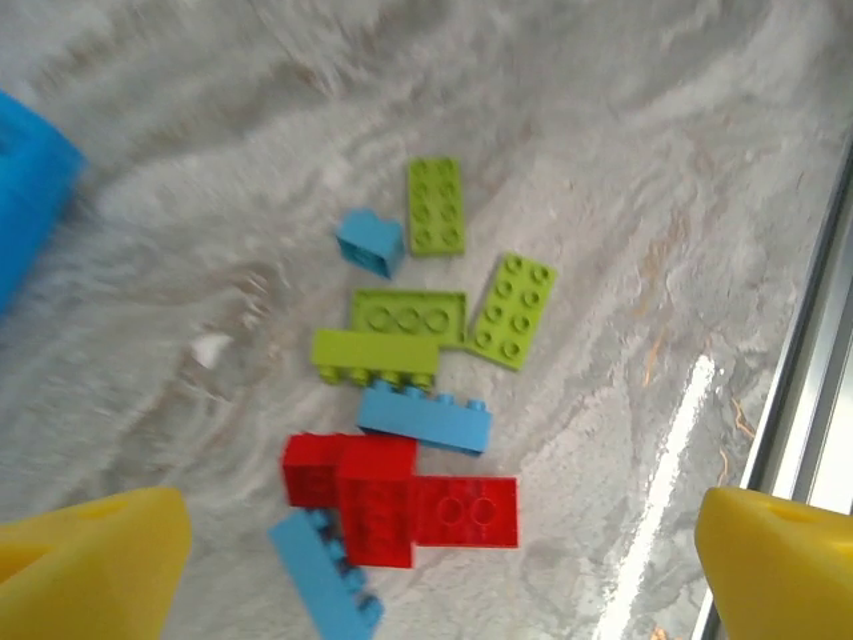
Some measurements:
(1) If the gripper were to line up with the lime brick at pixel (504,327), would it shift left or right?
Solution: For the lime brick at pixel (504,327), it's right.
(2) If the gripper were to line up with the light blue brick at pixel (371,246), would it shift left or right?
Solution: For the light blue brick at pixel (371,246), it's left.
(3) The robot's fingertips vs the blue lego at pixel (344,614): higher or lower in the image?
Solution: In the image, the robot's fingertips appear higher than the blue lego at pixel (344,614).
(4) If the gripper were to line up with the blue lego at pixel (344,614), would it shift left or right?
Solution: For the blue lego at pixel (344,614), it's left.
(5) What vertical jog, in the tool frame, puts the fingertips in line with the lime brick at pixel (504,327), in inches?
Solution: In gripper coordinates, the vertical correction needed to align with the lime brick at pixel (504,327) is 2.2 inches down.
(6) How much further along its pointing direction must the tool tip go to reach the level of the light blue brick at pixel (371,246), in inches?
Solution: 8.0 inches in the pointing direction.
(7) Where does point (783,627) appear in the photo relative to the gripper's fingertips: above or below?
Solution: Point (783,627) appears below the gripper's fingertips in the photo.
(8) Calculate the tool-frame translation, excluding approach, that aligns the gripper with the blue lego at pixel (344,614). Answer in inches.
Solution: In the gripper frame, pointing the fingers straight at the blue lego at pixel (344,614) calls for a shift of 1.6 inches left and 5.5 inches down.
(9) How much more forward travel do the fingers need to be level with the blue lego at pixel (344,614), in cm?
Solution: It's 8.0 centimetres.
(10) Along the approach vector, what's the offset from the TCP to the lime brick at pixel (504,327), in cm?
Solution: Approximately 19.2 centimetres.
